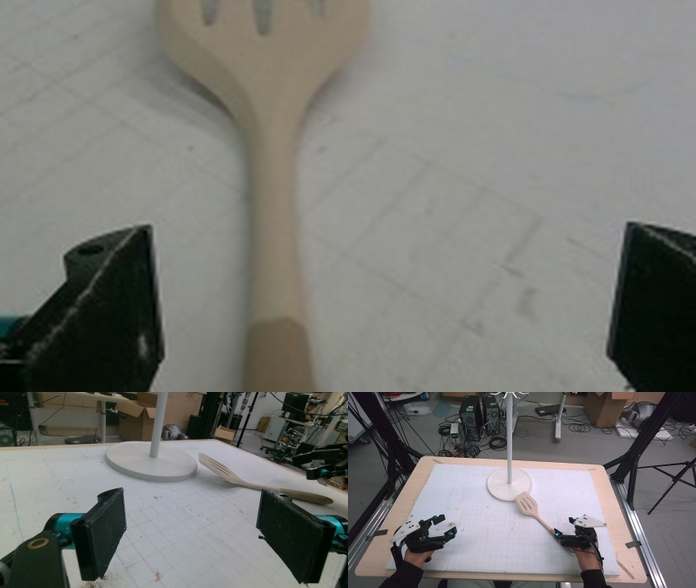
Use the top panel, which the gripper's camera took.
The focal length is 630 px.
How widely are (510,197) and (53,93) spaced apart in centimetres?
16.7

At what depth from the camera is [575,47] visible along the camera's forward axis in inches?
10.14

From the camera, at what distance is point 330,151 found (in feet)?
0.694

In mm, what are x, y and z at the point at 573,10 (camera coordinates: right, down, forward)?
(96, -79, 277)

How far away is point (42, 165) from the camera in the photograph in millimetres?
204

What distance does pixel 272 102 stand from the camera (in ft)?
0.694

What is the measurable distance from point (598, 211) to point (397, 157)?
65 mm

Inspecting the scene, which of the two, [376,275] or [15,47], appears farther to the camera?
[15,47]

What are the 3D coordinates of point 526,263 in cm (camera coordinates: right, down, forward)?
(5.1, 2.0, 18.1)

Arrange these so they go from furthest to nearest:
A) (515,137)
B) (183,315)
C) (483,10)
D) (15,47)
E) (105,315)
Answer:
(483,10) → (15,47) → (515,137) → (183,315) → (105,315)

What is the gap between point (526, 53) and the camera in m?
0.254

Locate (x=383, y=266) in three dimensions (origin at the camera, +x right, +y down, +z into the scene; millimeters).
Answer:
(10, 20, 179)

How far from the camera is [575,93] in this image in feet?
0.777

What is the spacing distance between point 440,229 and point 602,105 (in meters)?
0.087

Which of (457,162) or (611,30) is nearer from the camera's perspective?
(457,162)

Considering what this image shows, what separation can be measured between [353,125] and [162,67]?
0.262ft

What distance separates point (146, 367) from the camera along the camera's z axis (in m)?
0.092

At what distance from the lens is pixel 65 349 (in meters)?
0.069

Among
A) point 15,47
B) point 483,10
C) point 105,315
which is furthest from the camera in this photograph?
point 483,10

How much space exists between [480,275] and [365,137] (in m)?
0.066

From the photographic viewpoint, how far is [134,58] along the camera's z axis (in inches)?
9.68

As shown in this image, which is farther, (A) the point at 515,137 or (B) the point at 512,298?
(A) the point at 515,137

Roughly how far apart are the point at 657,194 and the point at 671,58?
0.079 metres
